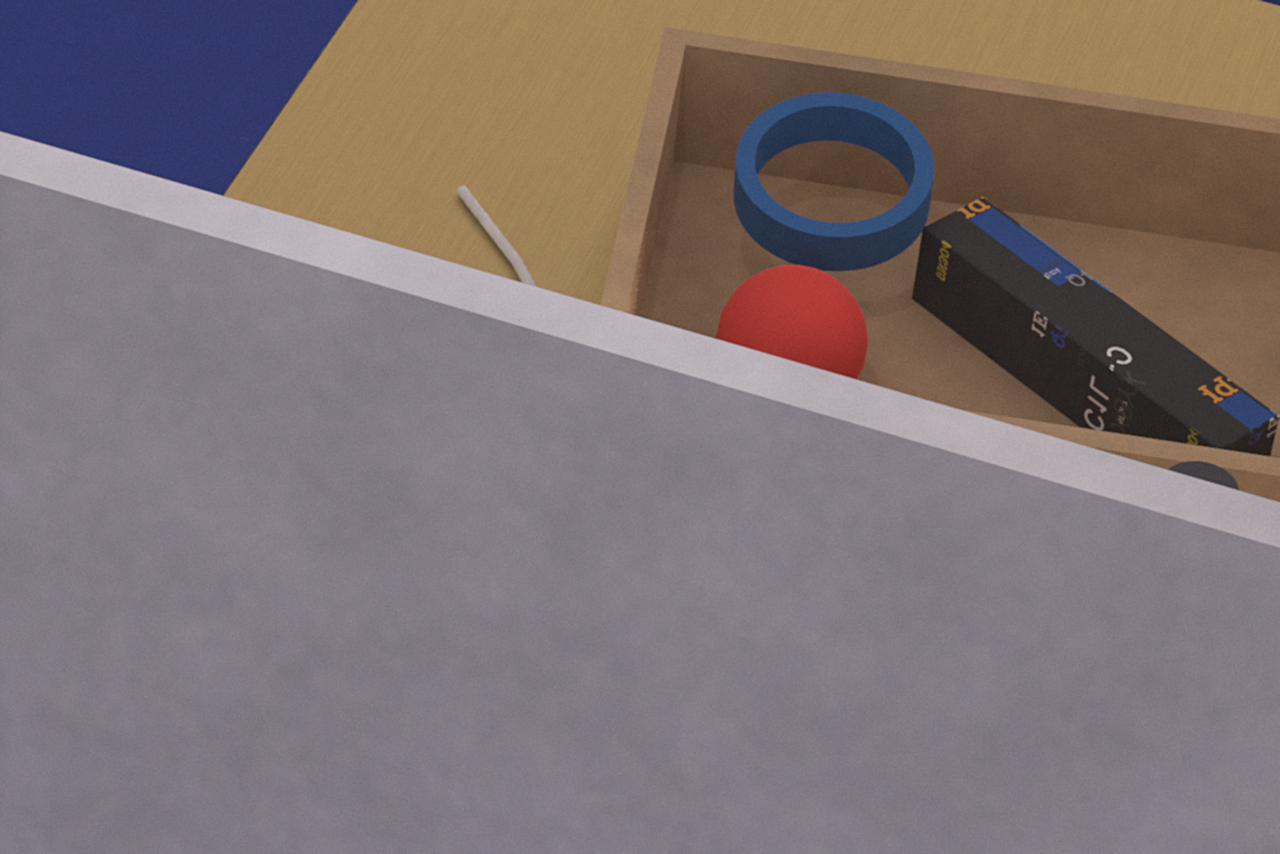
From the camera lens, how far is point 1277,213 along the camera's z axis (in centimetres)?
230.0

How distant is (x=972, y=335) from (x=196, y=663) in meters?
0.693

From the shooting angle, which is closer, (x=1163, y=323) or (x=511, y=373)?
(x=511, y=373)

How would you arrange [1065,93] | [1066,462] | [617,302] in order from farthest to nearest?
[1065,93]
[617,302]
[1066,462]

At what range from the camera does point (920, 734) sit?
5.043 feet

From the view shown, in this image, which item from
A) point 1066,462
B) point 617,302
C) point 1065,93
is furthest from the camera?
point 1065,93

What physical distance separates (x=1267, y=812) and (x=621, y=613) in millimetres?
220

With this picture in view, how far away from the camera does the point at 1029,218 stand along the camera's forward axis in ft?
7.611

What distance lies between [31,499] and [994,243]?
2.404 feet

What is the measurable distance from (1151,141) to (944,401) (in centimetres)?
17.8

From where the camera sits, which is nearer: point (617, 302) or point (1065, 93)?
point (617, 302)

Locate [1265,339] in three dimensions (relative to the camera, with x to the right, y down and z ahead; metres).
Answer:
(0.301, -0.042, 2.265)

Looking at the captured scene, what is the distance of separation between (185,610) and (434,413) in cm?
14.9

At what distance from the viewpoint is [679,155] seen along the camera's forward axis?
7.639 ft

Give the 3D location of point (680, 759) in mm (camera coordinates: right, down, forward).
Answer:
(14, 112, 1582)

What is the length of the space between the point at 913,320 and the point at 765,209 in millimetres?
100

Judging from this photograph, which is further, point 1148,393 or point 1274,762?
point 1148,393

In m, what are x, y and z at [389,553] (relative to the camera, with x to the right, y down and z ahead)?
(-0.083, 0.042, 1.568)

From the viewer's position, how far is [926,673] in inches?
59.81

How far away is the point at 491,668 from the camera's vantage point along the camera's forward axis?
158.6cm

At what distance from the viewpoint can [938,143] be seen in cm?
230.1

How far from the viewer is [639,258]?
2173 mm

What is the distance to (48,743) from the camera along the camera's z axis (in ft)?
5.536
